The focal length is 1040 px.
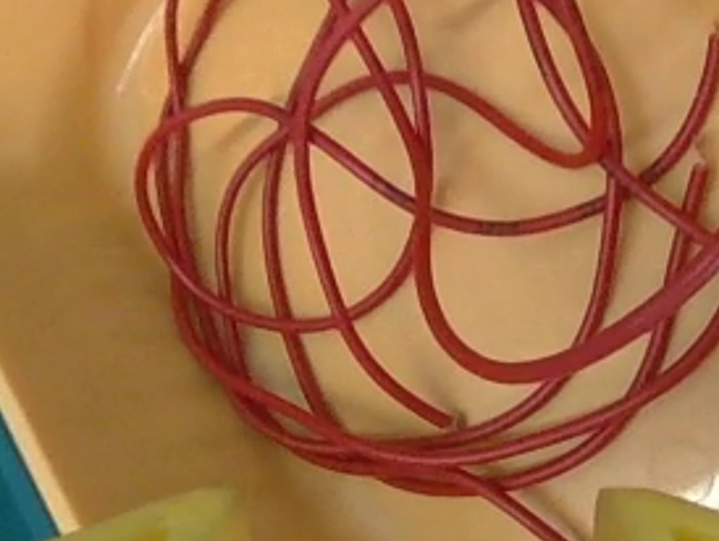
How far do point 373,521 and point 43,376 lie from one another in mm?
79

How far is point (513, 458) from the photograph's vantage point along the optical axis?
0.219m

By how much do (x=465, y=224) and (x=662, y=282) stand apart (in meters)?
0.043

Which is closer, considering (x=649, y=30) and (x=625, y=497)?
(x=625, y=497)

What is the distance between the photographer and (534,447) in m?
0.210

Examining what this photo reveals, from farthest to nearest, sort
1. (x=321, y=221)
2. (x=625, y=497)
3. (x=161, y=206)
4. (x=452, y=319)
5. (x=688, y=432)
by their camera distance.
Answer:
(x=161, y=206) → (x=321, y=221) → (x=452, y=319) → (x=688, y=432) → (x=625, y=497)

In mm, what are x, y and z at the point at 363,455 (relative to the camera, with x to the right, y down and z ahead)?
(1, 40, 232)

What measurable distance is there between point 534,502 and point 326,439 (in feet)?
0.171

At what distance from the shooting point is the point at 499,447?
21.3cm

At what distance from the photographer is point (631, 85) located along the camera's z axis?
204 millimetres

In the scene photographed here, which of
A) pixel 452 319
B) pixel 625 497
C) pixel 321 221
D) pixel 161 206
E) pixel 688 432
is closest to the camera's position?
pixel 625 497

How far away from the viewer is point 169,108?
0.915 ft

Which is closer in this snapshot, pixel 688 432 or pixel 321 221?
pixel 688 432

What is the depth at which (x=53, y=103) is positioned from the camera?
279 mm

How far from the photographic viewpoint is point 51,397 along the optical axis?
22.5cm

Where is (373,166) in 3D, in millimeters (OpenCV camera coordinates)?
(4, -25, 242)

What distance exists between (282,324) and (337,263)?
2.0 centimetres

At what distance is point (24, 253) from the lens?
0.822 ft

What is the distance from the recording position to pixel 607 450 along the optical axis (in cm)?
20.7

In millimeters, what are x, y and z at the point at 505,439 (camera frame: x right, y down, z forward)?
(31, 35, 220)

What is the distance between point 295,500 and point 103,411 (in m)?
0.048

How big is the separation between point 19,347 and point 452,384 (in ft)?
0.308

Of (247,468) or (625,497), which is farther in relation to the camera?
(247,468)
